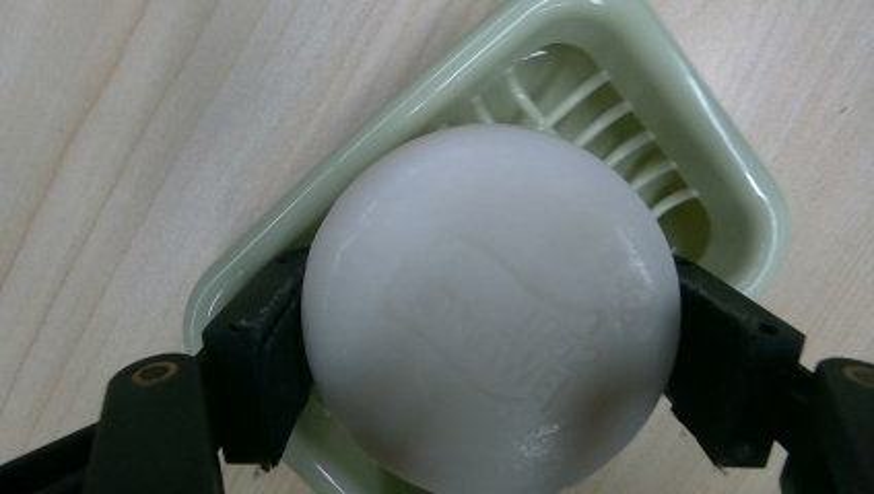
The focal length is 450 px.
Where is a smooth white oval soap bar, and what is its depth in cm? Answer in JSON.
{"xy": [493, 289], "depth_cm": 7.0}
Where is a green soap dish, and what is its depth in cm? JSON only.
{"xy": [572, 68], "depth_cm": 11.5}
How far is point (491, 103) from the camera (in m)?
0.117
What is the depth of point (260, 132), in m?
0.120
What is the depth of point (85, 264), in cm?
12.3
